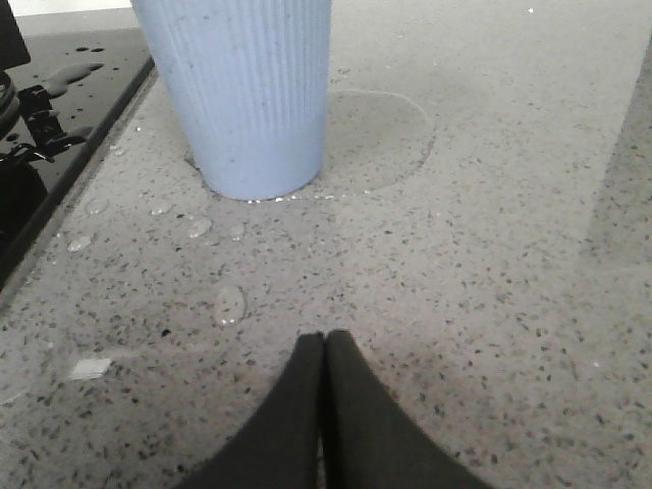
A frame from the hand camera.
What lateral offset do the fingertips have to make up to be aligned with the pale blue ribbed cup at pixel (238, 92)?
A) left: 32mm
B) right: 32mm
A
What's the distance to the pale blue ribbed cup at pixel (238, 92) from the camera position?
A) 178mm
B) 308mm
A
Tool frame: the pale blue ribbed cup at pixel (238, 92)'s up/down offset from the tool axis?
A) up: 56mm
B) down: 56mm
A
